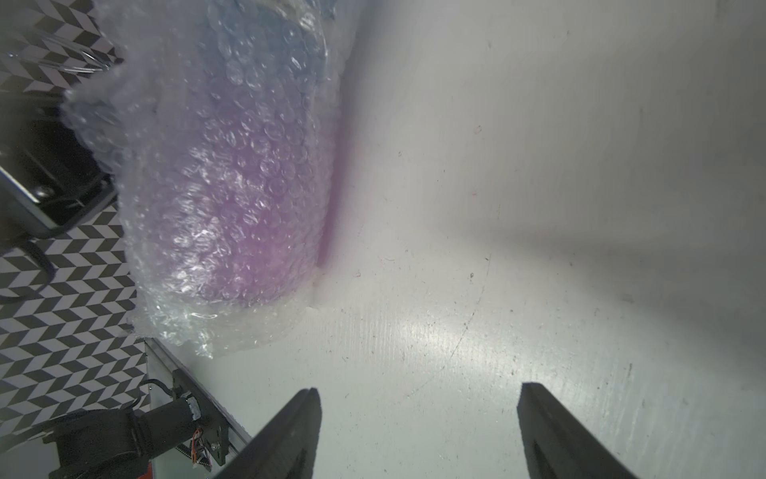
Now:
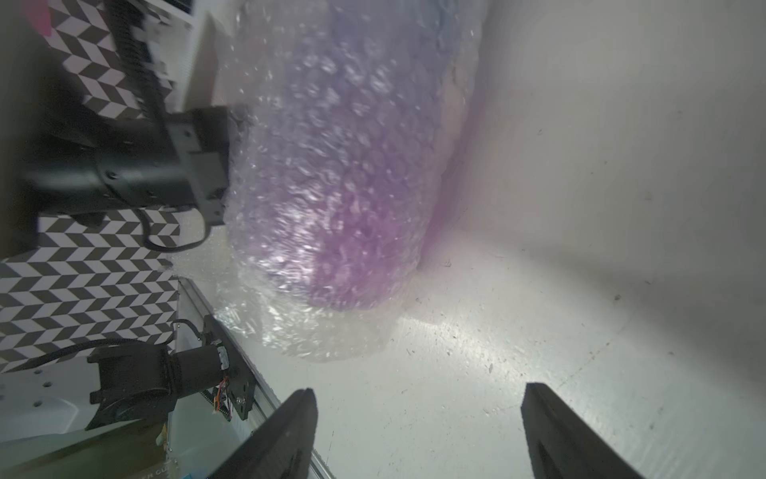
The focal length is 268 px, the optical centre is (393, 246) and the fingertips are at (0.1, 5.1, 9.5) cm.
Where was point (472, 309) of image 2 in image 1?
[381, 309]
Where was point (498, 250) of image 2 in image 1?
[390, 254]
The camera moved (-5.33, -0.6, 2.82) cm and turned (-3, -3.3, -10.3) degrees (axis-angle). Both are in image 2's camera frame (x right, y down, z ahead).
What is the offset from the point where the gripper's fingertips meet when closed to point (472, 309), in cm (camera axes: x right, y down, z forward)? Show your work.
Same point in image 1: (381, 309)
Lens distortion: small
With the camera's turn undone = (381, 309) rotated by (3, 3.3, 10.3) degrees = (387, 293)
Disparity in x = 387 − 472 = -85 px
Pixels from centre = 387 − 393 = -6 px
Depth = (focal length × move right − pixels from centre × move ahead) ÷ disparity = (268 × (-5.33) − (-6) × 2.82) ÷ (-85) = (-1428.44 − (-16.92)) ÷ (-85) = -1411.52 ÷ (-85) = 16.6 cm
Right of the camera ≈ 4.8 cm
Down from the camera ≈ 3.6 cm
Offset = (right, down, depth) − fingertips = (4.8, 3.6, 16.6) − (0.1, 5.1, 9.5) = (4.7, -1.5, 7.1) cm
Is that point where the fingertips would close? no
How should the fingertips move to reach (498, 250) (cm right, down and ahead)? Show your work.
Same point in image 1: (390, 254)
Lens distortion: small
With the camera's turn undone = (390, 254) rotated by (3, 3.3, 10.3) degrees = (405, 241)
Disparity in x = 405 − 498 = -93 px
Pixels from centre = 405 − 393 = 12 px
Depth = (focal length × move right − pixels from centre × move ahead) ÷ disparity = (268 × (-5.33) − 12 × 2.82) ÷ (-93) = (-1428.44 − 33.84) ÷ (-93) = -1462.28 ÷ (-93) = 15.7 cm
Right of the camera = (x − centre x) × depth ÷ focal length = (498 − 393) × 15.7 ÷ 268 = 6.2 cm
Down from the camera = (y − centre y) × depth ÷ focal length = (250 − 246) × 15.7 ÷ 268 = 0.2 cm
Offset = (right, down, depth) − fingertips = (6.2, 0.2, 15.7) − (0.1, 5.1, 9.5) = (6.1, -4.9, 6.2) cm
Is that point where the fingertips would close? no
